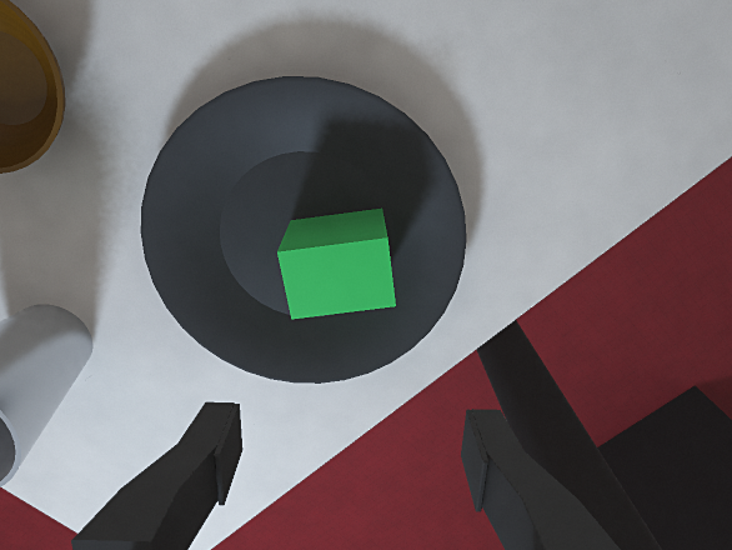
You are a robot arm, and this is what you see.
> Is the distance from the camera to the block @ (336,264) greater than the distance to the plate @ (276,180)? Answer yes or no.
no
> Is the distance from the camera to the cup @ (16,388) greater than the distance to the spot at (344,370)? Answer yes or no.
no
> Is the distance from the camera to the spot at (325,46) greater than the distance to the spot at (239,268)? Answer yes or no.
no
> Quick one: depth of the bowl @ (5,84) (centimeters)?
approx. 27.6 centimeters
